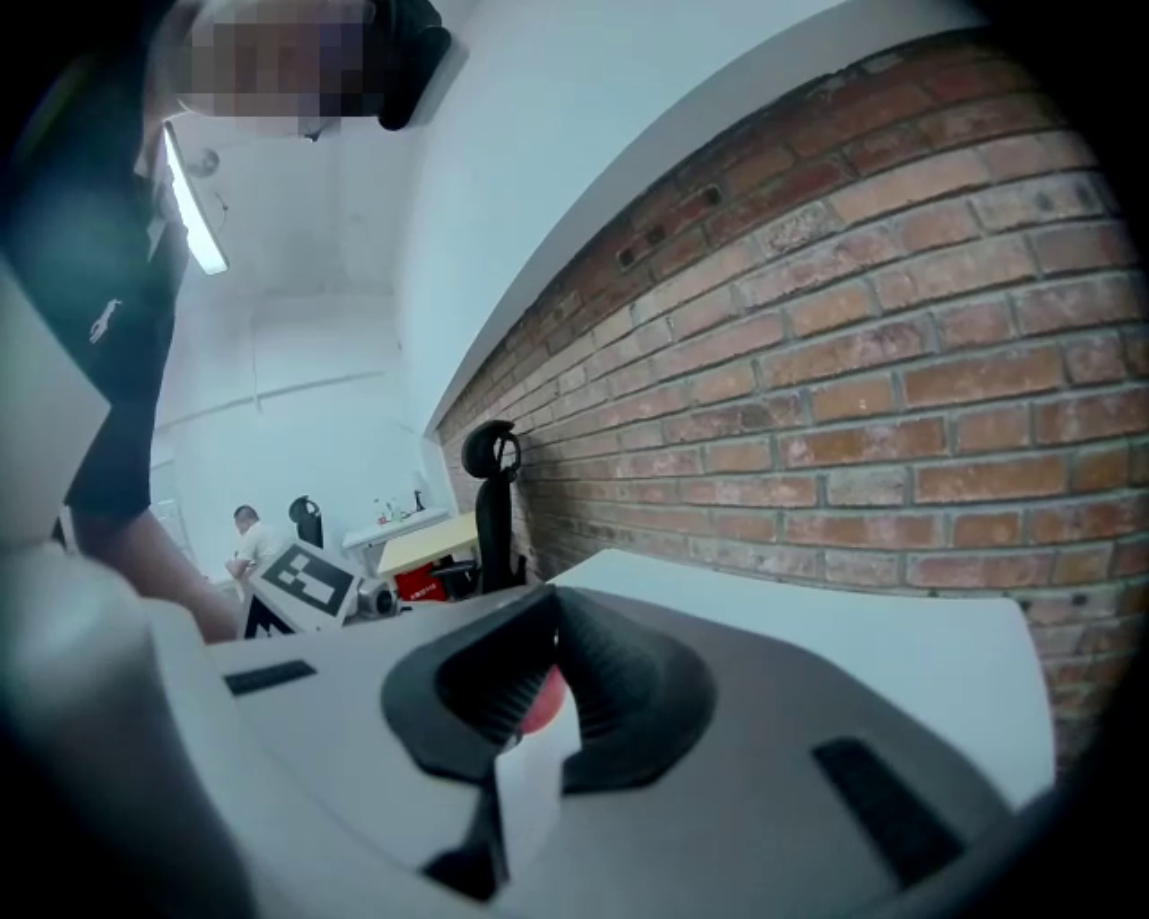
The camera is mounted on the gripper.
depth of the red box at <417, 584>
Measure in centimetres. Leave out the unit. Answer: 165.1
